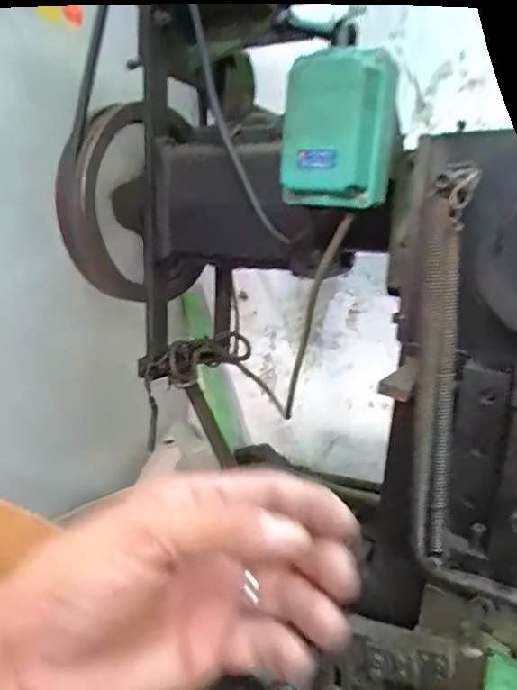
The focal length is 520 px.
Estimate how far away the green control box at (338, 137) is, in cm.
46.8
